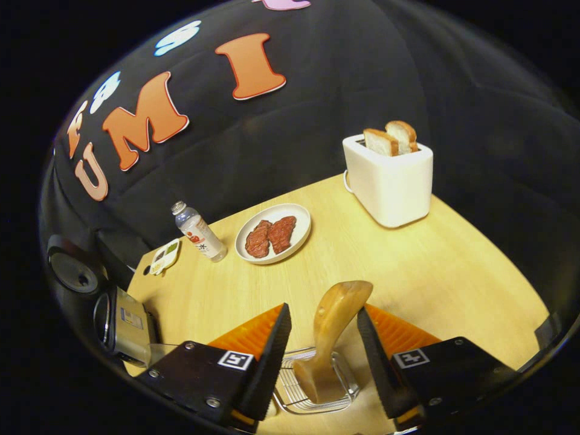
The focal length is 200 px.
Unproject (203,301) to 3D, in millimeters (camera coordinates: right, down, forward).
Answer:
(-219, 224, 394)

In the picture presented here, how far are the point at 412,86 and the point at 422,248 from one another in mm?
665

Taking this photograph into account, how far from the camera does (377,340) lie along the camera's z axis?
80mm

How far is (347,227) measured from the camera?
41.8 centimetres

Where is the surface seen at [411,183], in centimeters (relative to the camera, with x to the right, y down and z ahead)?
(20.5, -6.9, 27.9)

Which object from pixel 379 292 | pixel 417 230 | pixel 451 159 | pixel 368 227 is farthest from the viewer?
pixel 451 159

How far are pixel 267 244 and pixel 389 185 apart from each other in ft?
1.010

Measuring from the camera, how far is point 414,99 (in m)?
0.473

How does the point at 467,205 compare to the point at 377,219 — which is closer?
the point at 377,219

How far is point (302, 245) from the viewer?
1.410ft

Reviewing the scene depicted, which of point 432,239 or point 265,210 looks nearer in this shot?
point 432,239

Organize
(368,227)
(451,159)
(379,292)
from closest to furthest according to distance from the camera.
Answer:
1. (379,292)
2. (368,227)
3. (451,159)

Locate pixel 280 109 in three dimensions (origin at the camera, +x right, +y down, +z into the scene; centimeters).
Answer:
(-4.5, -37.9, 51.3)

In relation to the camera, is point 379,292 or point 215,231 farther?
point 215,231

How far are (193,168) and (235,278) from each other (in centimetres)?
44.9

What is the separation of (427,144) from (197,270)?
3.210ft

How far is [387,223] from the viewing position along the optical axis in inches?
13.55

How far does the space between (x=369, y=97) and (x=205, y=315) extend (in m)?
0.846

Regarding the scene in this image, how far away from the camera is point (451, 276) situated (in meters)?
0.215

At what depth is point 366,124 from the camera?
556 millimetres

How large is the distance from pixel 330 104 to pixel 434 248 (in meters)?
0.553

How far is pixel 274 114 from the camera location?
1.718 feet

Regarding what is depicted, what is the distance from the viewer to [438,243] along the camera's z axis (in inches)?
10.86
